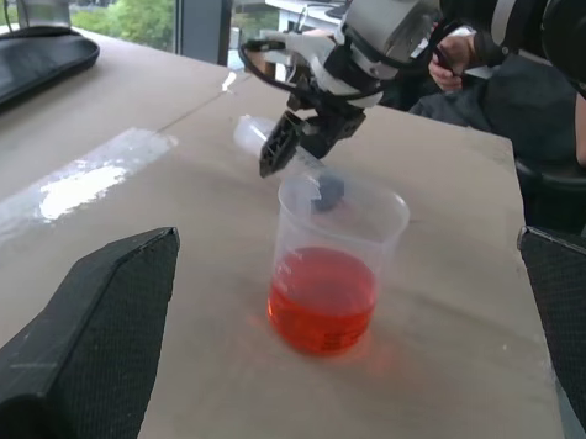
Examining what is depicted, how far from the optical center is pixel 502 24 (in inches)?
11.44

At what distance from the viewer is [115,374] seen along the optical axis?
70mm

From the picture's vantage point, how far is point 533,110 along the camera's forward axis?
34.97 inches

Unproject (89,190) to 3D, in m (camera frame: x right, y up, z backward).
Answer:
(-0.157, 0.023, -0.378)

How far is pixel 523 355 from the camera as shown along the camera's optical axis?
0.993ft

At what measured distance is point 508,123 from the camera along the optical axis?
0.907m

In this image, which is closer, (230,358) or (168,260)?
(168,260)

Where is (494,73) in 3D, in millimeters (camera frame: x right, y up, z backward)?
(427, 310, -1004)

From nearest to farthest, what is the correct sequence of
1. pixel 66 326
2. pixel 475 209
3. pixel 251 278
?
pixel 66 326 → pixel 251 278 → pixel 475 209

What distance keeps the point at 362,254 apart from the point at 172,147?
26.9cm

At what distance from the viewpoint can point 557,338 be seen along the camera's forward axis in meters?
0.085

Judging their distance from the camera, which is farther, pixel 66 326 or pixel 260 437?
pixel 260 437

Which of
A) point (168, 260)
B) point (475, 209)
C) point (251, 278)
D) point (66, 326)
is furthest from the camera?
point (475, 209)

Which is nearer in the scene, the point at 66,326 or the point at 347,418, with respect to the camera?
the point at 66,326

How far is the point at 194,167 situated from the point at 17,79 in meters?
0.227

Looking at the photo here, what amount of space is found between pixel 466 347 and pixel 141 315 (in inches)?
10.52

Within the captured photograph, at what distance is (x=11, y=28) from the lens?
24.91 inches

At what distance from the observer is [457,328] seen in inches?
12.36

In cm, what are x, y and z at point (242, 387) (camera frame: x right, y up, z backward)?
(-2.5, -8.6, -24.9)

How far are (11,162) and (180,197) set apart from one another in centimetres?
14.1

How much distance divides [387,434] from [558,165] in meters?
0.720

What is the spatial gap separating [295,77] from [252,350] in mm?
221

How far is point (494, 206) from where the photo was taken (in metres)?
0.472
